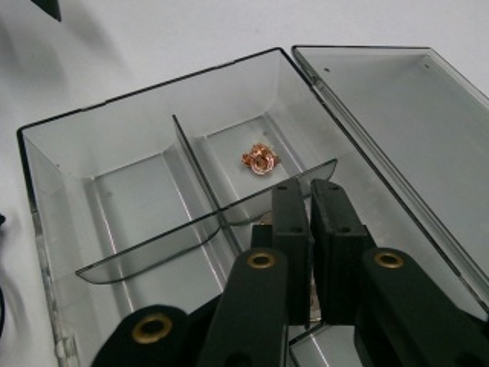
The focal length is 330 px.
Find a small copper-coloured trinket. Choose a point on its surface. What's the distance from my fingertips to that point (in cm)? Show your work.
Where the fingertips would meet: pixel (303, 202), depth ≈ 11.2 cm
Small copper-coloured trinket: pixel (260, 159), depth ≈ 17.6 cm
Forward = object depth - fingertip depth = 17.6 - 11.2 = 6.4 cm
Right of the fingertips ≈ -1.8 cm
Down from the fingertips ≈ -1.9 cm
Total distance = √(forward² + right² + down²) = √(6.4² + (-1.8)² + (-1.9)²) = 6.9 cm
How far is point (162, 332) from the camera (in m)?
0.054
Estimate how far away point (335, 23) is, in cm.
25.2
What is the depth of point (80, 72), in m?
0.213
